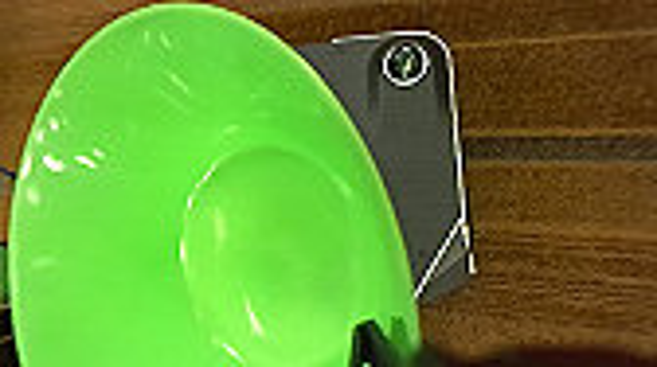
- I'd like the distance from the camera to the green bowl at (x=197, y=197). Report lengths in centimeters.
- It's roughly 18.2 cm from the lens.
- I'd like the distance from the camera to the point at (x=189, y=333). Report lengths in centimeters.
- It's roughly 17.9 cm from the lens.
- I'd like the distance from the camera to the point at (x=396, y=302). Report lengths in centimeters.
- It's roughly 12.3 cm from the lens.
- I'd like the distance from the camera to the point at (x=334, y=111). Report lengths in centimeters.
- It's roughly 12.4 cm from the lens.
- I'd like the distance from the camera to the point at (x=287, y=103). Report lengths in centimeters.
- It's roughly 14.5 cm from the lens.
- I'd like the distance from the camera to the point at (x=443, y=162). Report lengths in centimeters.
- It's roughly 41.1 cm from the lens.
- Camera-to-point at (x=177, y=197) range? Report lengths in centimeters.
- Estimated at 18.3 cm.
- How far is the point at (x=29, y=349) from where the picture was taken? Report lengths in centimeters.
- 16.1 cm.
